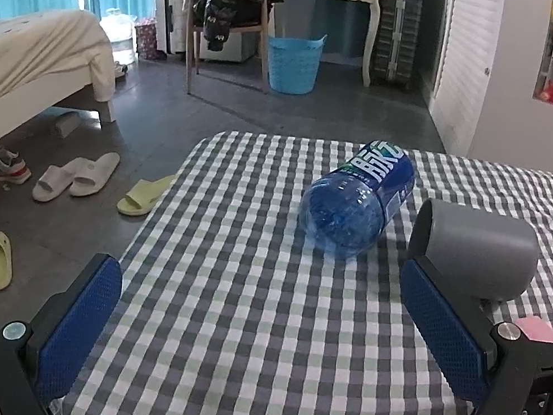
The physical width of the blue basket at 293,58 comes out to 0.299 metres.
Looking at the grey cylinder at 489,253 and the blue basket at 293,58, the camera sits closer to the grey cylinder.
